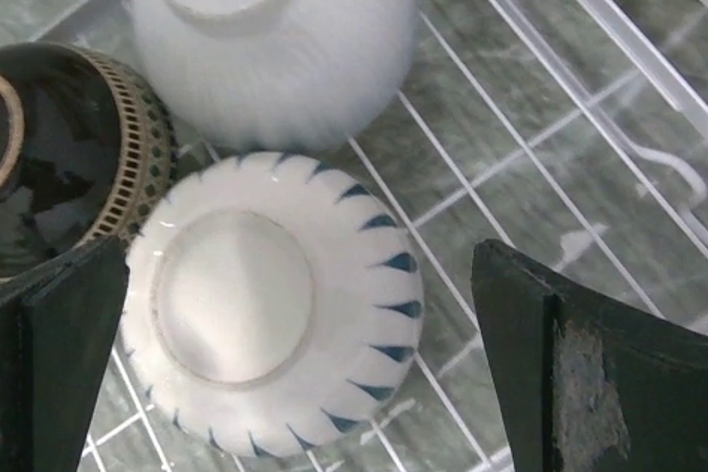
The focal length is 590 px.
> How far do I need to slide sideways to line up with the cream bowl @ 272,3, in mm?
left by 12mm
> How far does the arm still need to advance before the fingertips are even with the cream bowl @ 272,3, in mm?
81mm
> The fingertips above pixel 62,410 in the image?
yes
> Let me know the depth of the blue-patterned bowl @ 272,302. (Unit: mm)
183mm
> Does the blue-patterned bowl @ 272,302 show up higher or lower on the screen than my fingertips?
lower
